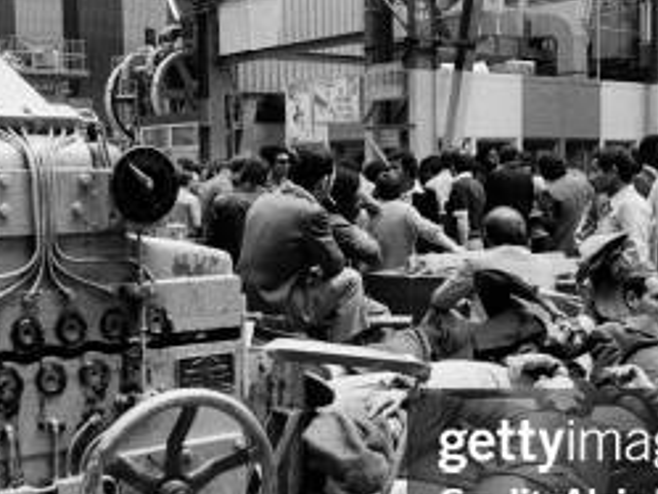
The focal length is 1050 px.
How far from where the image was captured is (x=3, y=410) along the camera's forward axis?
220 cm

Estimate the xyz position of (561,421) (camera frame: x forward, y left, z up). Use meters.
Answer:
(3.22, -0.70, -0.53)

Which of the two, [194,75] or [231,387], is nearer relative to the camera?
[231,387]

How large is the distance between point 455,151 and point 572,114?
3227 millimetres

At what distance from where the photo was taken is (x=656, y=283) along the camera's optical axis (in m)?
3.65

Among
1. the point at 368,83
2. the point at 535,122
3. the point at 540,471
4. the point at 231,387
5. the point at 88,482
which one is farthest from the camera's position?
the point at 535,122

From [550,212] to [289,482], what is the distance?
13.5 feet

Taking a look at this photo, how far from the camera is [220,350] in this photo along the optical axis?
8.41 ft

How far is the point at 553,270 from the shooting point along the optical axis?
5459mm

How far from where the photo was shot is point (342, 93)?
932cm

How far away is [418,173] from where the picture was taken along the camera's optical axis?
27.5 feet

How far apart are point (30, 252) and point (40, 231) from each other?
52mm

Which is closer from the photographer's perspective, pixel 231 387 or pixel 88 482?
pixel 88 482

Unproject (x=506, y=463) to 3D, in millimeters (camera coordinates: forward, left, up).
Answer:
(3135, -522, -643)

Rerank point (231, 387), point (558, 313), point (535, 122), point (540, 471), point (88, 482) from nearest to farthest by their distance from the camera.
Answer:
point (88, 482)
point (231, 387)
point (540, 471)
point (558, 313)
point (535, 122)

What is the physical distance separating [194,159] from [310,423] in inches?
267

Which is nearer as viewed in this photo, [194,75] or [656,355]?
[656,355]

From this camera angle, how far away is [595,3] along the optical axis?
1340cm

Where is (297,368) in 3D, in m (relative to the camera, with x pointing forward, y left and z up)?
(2.84, 0.09, -0.33)

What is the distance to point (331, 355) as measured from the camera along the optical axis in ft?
8.95

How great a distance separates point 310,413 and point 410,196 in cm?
397

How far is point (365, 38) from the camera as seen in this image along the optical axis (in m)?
10.0

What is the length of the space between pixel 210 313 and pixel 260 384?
45cm
